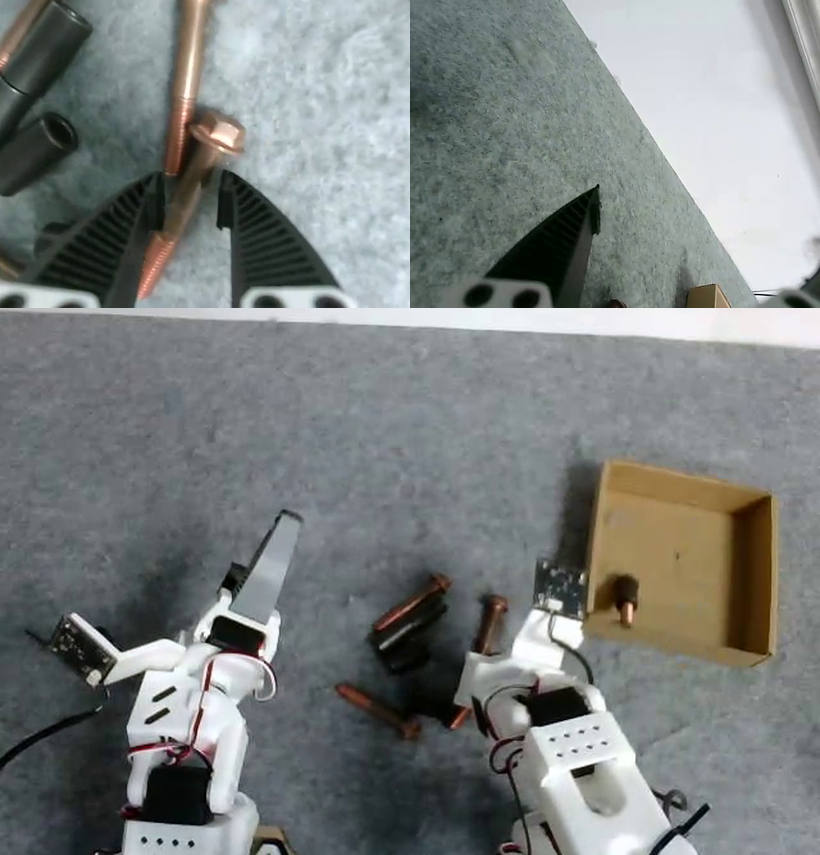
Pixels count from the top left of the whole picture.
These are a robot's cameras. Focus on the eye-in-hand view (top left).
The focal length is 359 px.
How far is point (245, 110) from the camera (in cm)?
12.5
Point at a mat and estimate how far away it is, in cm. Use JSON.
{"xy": [342, 83], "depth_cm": 11.8}
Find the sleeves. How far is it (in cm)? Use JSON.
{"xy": [29, 154], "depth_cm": 12.9}
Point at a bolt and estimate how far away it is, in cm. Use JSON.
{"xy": [216, 135], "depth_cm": 11.7}
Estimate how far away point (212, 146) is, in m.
0.117
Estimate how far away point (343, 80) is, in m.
0.118
